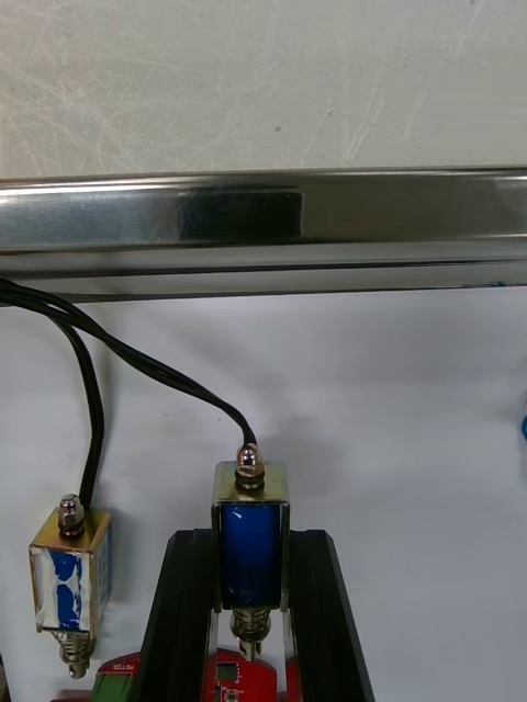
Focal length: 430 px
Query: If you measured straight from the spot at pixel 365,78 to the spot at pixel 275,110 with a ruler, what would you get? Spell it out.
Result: Twenty-one millimetres.
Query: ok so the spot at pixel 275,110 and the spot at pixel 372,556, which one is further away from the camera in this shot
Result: The spot at pixel 372,556.
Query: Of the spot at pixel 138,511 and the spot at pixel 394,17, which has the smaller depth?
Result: The spot at pixel 394,17.
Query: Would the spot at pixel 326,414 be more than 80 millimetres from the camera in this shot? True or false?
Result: True.
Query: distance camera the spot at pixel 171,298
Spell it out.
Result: One hundred four millimetres.
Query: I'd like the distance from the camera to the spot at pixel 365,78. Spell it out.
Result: Ninety-six millimetres.
